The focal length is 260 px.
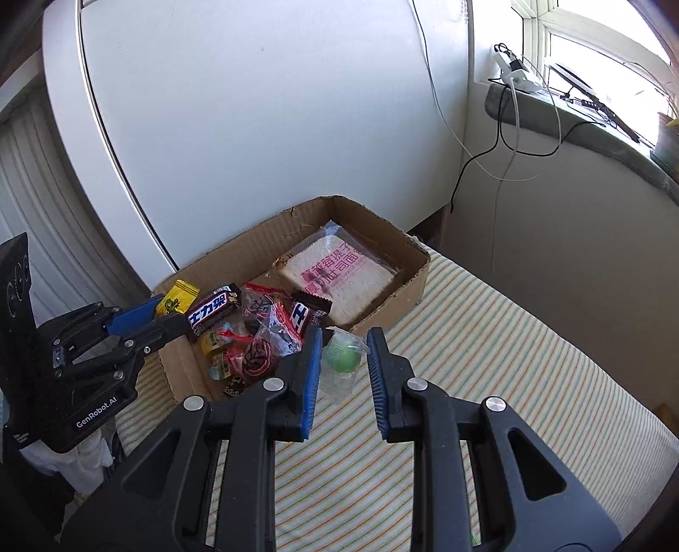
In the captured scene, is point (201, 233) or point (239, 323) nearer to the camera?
point (239, 323)

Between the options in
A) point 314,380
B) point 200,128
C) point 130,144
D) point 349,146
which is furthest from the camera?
point 349,146

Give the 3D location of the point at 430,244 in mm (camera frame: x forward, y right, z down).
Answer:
(725, 260, -70)

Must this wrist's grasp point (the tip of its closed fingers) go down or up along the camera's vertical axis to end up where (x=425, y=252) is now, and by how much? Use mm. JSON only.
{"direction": "up", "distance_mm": 52}

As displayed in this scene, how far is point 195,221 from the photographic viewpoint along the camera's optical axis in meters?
0.249

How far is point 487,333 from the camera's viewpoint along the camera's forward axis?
9.22 inches

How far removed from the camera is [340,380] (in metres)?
0.121

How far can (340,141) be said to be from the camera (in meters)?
0.318

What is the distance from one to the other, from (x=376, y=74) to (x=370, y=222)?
0.215 m

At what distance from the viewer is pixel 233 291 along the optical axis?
28.9 cm

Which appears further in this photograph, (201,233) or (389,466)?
(201,233)

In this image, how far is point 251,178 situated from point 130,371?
0.229m

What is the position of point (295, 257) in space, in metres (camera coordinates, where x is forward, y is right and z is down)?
(0.274, -0.047, -0.012)

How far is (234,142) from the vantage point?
0.763 ft

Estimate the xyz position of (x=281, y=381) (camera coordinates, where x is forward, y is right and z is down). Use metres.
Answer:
(0.077, -0.019, 0.036)

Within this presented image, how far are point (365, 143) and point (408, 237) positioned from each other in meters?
0.180

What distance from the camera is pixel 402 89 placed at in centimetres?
32.7

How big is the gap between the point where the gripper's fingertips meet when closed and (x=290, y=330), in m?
0.088

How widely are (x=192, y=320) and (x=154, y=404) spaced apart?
111mm

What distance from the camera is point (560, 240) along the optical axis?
0.401m

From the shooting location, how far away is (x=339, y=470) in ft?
0.543

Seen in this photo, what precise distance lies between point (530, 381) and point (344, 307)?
20.3cm

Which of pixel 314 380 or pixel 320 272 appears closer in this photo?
pixel 314 380

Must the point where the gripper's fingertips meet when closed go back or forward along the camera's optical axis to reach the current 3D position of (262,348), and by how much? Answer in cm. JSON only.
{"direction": "forward", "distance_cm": 6.1}

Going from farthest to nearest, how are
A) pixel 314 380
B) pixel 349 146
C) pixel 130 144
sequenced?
pixel 349 146, pixel 130 144, pixel 314 380

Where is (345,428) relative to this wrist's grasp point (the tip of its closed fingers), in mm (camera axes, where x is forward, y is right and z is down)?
(63, 3, 98)

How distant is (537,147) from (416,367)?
1.548 ft
